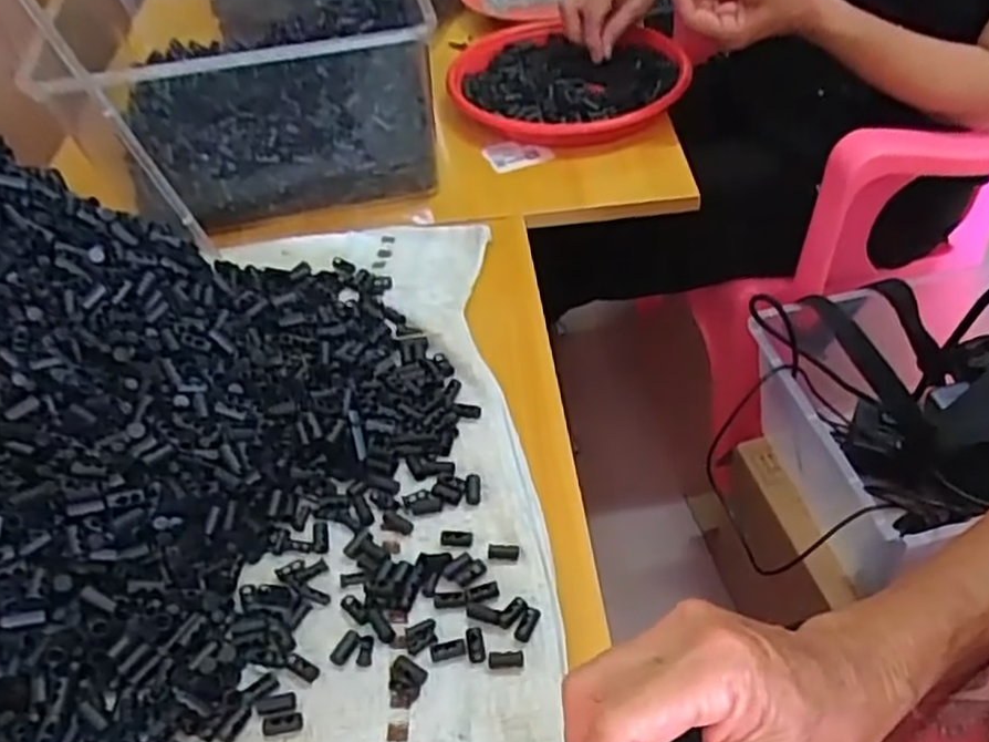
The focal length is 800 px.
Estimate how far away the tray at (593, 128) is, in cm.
82.3
